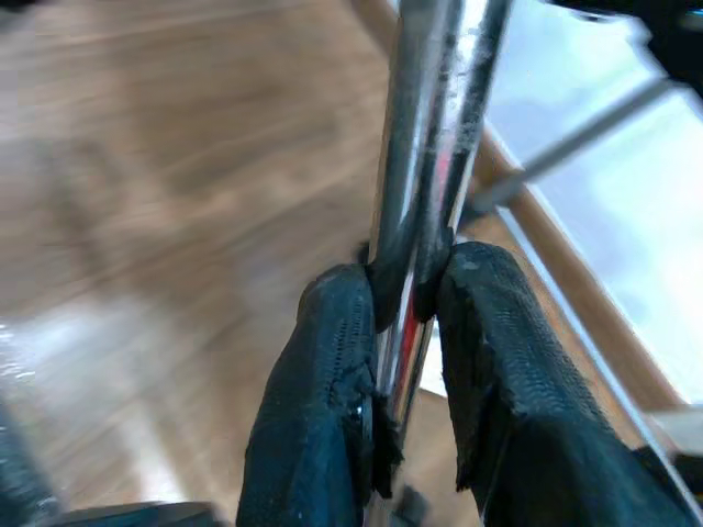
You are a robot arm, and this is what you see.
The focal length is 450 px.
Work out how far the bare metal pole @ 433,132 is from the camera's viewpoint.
I'd estimate 8.1cm.
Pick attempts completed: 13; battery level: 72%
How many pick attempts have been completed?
13 attempts
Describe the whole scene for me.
Two black gripper fingers are pinching a shiny, silver metal object in the middle of the view. Behind it is a blurry brown floor with a wood-like look. On the right there is a bright, pale area with a brown edge and a thin grey bar.
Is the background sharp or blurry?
Blurry
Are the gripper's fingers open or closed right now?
Closed on a shiny metal object
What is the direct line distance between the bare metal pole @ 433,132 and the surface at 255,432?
approx 5.9cm
